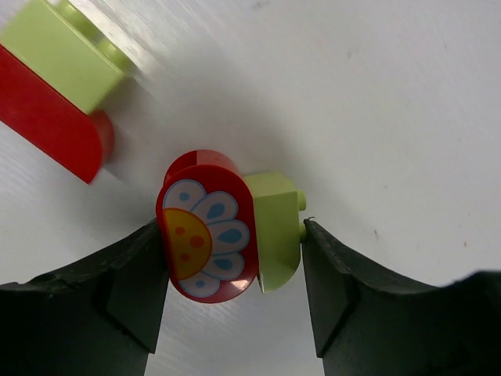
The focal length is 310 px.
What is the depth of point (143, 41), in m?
0.128
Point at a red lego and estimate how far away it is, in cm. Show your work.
Pixel: (79, 140)
Edges: (27, 139), (59, 94)
Size in the image = √((59 - 27)² + (139 - 94)²) = 55 px
Actual size ≈ 1.8 cm
Depth = focal length · actual size / size in the image = 310 · 1.8 / 55 = 10.1 cm
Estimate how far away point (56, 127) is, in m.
0.102
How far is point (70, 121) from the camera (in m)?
0.102
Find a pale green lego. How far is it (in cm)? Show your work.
Pixel: (55, 39)
Edges: (42, 77), (90, 21)
Size in the image = √((90 - 42)² + (77 - 21)²) = 74 px
Actual size ≈ 2.4 cm
Depth = focal length · actual size / size in the image = 310 · 2.4 / 74 = 10.1 cm
